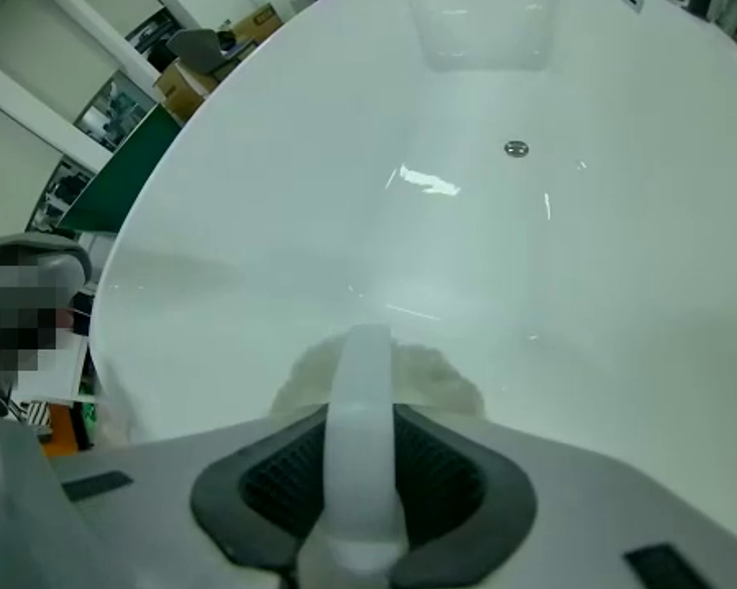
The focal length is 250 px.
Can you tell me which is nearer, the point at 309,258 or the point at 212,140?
the point at 212,140

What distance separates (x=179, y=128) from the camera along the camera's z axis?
4.937 feet

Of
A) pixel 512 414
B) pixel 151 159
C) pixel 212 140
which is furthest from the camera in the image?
pixel 151 159

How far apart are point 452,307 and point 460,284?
53 mm

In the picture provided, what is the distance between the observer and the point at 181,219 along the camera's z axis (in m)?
0.30

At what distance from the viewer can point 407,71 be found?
68.1 cm

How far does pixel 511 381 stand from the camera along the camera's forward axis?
0.41 m

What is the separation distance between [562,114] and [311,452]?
92.5 cm

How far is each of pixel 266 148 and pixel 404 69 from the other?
658mm

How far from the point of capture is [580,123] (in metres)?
0.48

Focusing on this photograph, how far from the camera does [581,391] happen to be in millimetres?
357

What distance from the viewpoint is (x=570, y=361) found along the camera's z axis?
1.249 ft

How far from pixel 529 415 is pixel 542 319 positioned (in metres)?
0.18

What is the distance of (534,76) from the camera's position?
58.3 cm

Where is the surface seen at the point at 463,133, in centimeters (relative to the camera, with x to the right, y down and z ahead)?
(27.8, -46.8, 61.7)

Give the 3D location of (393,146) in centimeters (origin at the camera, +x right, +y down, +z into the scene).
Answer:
(7.4, -44.4, 67.5)

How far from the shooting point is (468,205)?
549 millimetres

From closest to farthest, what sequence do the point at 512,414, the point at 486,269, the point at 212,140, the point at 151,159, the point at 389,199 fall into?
the point at 212,140, the point at 512,414, the point at 486,269, the point at 389,199, the point at 151,159

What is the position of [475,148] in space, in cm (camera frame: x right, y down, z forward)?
(29.4, -40.1, 59.0)

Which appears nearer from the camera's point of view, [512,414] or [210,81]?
[512,414]

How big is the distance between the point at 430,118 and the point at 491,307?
0.63 metres

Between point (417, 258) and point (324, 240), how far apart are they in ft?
0.71

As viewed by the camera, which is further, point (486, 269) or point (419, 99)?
point (419, 99)
